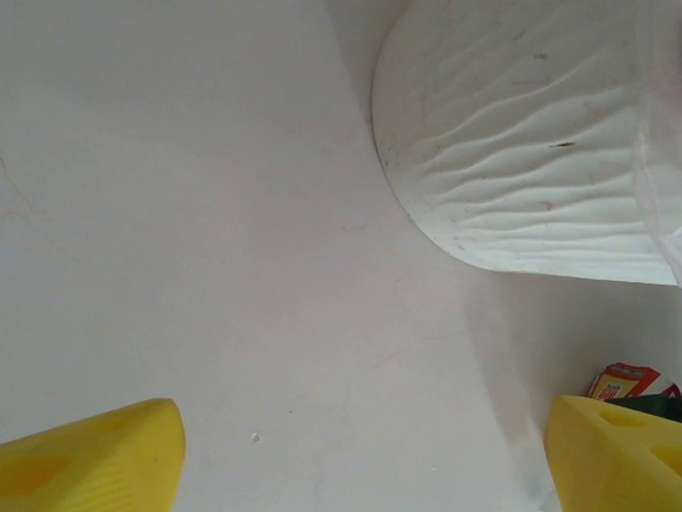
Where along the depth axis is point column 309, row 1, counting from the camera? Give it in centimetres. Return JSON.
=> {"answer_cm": 30.4}
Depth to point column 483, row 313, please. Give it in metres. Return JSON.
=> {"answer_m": 0.345}
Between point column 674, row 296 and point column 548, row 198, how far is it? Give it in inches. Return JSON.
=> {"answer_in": 12.6}
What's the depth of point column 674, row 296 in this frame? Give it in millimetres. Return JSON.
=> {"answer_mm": 430}
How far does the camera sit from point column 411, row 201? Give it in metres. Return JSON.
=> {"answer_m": 0.306}
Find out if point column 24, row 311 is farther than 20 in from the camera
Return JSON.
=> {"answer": false}
